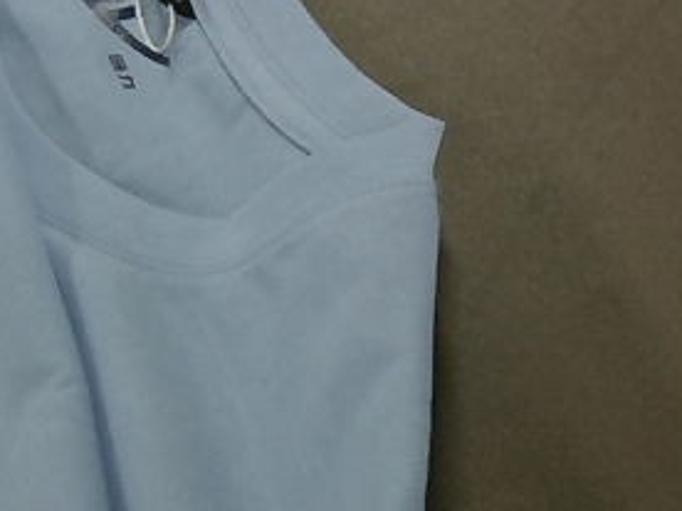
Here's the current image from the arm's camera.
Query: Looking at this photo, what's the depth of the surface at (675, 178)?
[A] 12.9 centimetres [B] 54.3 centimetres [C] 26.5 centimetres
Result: C
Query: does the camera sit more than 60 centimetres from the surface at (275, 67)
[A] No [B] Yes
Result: A
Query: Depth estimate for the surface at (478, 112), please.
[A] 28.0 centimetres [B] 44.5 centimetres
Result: A
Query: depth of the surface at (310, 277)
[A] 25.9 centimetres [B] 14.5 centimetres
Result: A
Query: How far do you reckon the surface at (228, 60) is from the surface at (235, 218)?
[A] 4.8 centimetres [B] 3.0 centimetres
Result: A
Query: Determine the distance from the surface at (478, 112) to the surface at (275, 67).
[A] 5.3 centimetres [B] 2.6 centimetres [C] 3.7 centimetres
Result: A
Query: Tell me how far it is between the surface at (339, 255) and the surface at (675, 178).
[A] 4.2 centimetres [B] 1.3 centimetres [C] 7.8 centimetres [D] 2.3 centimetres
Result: C
